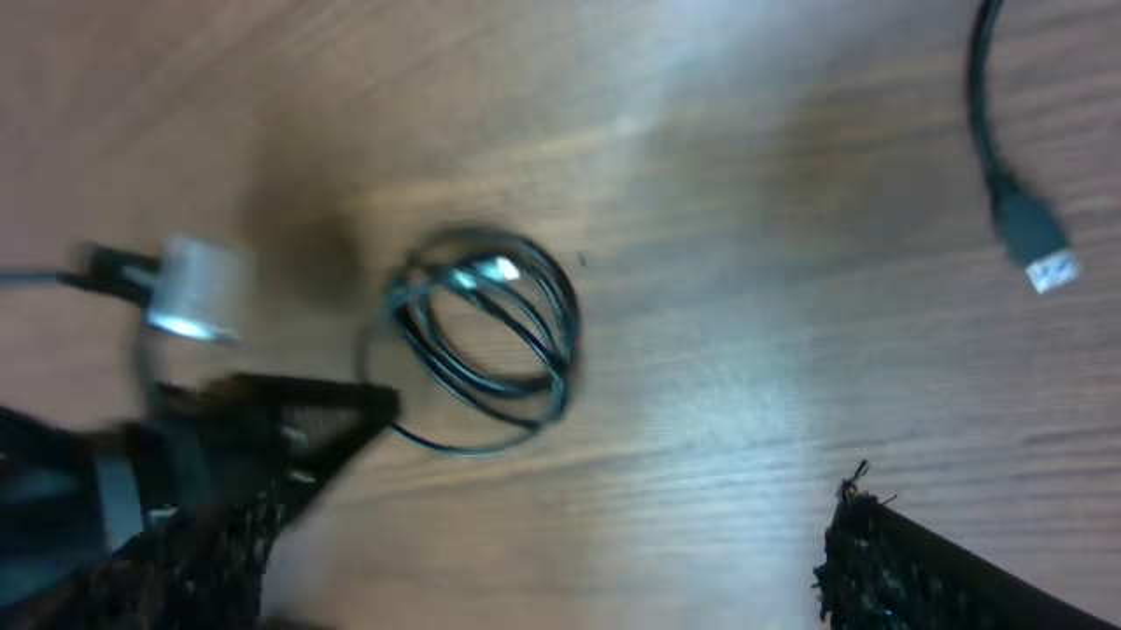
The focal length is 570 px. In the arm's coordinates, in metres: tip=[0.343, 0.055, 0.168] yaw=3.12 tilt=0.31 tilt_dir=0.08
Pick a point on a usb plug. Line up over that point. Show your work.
Usb plug: pixel (1046, 265)
Going straight down, the gripper lands at: (683, 218)
Offset right in the picture: about 0.133 m
Offset up in the picture: about -0.002 m
Picture right, in the arm's axes = (cos(yaw), sin(yaw)) = (cos(3.12), sin(3.12)) = (-1.000, 0.022)
Picture up, in the arm's axes = (-sin(yaw), cos(yaw)) = (-0.022, -1.000)
Move = offset right * picture right + offset up * picture up = 0.133 * (-1.000, 0.022) + (-0.002) * (-0.022, -1.000) = (-0.133, 0.005) m
Goal = tip + move = (0.343, 0.055) + (-0.133, 0.005) = (0.210, 0.060) m
Distance to move = sqrt((-0.133)^2 + 0.005^2) = 0.133 m
Lined up before moving (within 0.02 m)? 0.133 >= 0.02, so no
